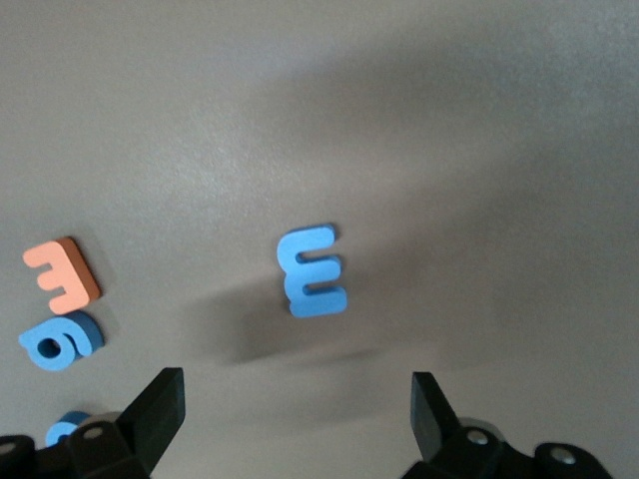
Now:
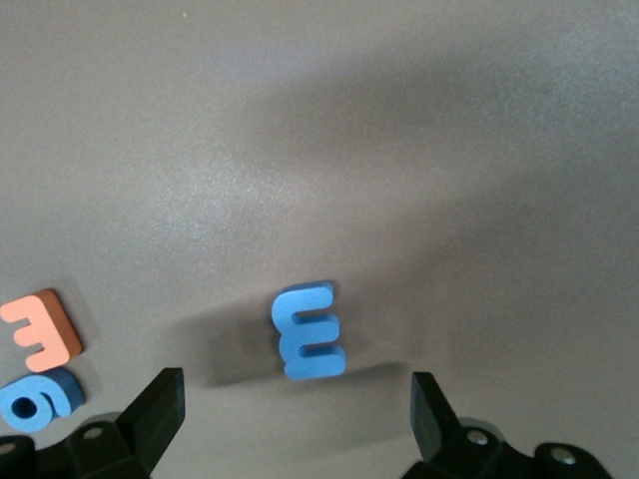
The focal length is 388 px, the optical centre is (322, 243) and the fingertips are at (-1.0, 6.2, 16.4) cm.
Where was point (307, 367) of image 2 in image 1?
[311, 304]
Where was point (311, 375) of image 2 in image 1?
[315, 312]
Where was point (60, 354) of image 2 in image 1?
[80, 298]
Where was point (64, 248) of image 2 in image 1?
[81, 199]
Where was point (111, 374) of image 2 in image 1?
[128, 318]
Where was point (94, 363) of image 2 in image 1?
[112, 307]
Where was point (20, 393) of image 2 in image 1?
[45, 334]
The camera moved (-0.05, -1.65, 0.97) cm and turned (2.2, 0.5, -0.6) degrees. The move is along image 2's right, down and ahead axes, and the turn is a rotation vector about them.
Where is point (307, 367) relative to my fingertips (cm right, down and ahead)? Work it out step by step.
Same point in image 1: (311, 304)
Lens distortion: small
Corrected for the turn = (311, 304) rotated by (-2.2, -0.5, 0.6) degrees = (307, 319)
Parallax in y = 319 - 367 = -48 px
Pixels from centre = 319 - 243 = 76 px
Depth = (focal length * move down - pixels from centre * move ahead) / parallax = (388 * (-1.65) - 76 * 0.97) / (-48) = (-640.2 - 73.72) / (-48) = -713.92 / (-48) = 14.9 cm
Right of the camera = (x - centre x) * depth / focal length = (307 - 322) * 14.9 / 388 = -0.6 cm
Down from the camera = (y - centre y) * depth / focal length = (367 - 243) * 14.9 / 388 = 4.8 cm
Offset = (right, down, depth) - fingertips = (-0.6, 4.8, 14.9) - (-1.0, 6.2, 16.4) = (0.4, -1.4, -1.5) cm
Between the fingers? maybe
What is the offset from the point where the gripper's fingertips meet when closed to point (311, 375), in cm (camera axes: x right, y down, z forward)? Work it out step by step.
Same point in image 1: (315, 312)
Lens distortion: small
Corrected for the turn = (315, 312) rotated by (-2.2, -0.5, 0.6) degrees = (311, 327)
Parallax in y = 327 - 375 = -48 px
Pixels from centre = 327 - 243 = 84 px
Depth = (focal length * move down - pixels from centre * move ahead) / parallax = (388 * (-1.65) - 84 * 0.97) / (-48) = (-640.2 - 81.48) / (-48) = -721.68 / (-48) = 15.0 cm
Right of the camera = (x - centre x) * depth / focal length = (311 - 322) * 15.0 / 388 = -0.4 cm
Down from the camera = (y - centre y) * depth / focal length = (375 - 243) * 15.0 / 388 = 5.1 cm
Offset = (right, down, depth) - fingertips = (-0.4, 5.1, 15.0) - (-1.0, 6.2, 16.4) = (0.6, -1.1, -1.4) cm
Between the fingers? maybe
